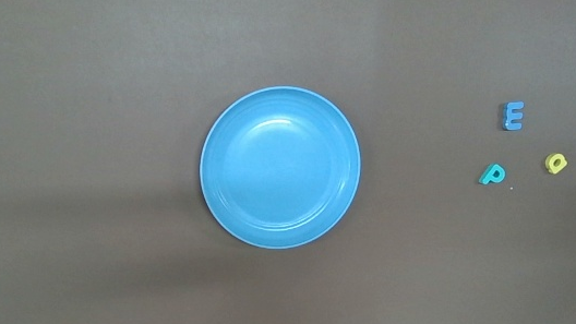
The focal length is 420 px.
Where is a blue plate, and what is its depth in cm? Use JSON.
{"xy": [280, 153], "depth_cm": 52.6}
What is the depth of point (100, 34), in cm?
46.8
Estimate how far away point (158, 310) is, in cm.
55.8
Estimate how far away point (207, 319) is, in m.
0.57
